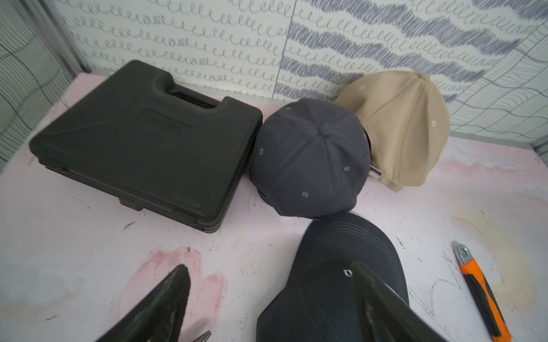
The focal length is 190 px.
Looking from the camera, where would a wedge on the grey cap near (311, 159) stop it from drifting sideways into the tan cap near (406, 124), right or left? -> Right.
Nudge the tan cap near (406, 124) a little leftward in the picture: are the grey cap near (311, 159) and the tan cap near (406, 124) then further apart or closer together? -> Closer together.
